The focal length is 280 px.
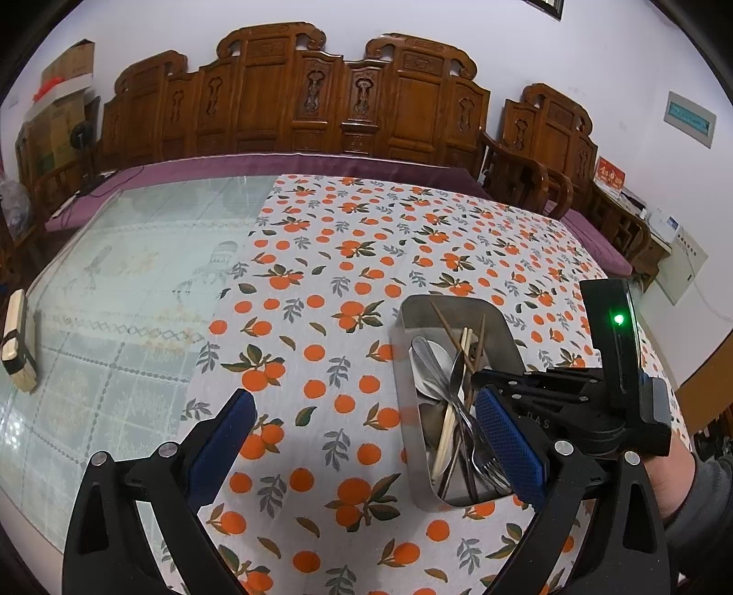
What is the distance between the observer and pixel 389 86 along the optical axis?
954 mm

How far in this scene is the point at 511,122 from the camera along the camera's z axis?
1042 millimetres

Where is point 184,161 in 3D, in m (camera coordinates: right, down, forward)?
(-0.854, -0.708, 0.982)

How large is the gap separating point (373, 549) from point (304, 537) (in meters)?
0.055

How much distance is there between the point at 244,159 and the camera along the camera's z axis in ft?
3.204

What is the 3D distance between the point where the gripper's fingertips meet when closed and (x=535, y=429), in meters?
0.079

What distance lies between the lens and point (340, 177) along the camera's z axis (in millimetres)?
617

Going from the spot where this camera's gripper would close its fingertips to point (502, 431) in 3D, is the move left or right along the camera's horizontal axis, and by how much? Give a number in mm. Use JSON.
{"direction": "right", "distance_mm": 50}

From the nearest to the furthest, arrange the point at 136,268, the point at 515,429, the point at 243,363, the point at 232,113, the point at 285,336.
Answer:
1. the point at 515,429
2. the point at 243,363
3. the point at 285,336
4. the point at 136,268
5. the point at 232,113

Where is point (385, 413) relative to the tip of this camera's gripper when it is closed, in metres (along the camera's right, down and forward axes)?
(0.019, 0.061, 0.123)

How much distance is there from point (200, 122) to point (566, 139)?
6.263 ft

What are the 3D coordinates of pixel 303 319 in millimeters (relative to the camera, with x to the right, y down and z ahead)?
(-72, 9, 317)

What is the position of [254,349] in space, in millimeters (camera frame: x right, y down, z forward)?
(-118, 40, 280)

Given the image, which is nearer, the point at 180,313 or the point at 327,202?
the point at 180,313

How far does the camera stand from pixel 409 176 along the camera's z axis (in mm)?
999

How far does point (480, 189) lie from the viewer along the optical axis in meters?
1.034

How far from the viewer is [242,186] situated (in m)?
0.544

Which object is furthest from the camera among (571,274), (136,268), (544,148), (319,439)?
(544,148)

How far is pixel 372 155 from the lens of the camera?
3.719ft

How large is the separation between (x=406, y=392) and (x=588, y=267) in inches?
25.15

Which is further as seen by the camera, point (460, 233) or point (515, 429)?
point (460, 233)

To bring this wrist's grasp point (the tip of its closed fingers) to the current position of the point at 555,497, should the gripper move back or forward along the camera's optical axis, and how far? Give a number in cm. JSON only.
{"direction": "back", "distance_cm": 8.4}

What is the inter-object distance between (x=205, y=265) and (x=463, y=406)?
1.248 feet

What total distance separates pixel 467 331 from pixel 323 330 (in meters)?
0.170

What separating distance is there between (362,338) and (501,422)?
227 mm

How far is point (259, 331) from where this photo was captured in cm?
29.6

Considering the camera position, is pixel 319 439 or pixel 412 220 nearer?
pixel 319 439
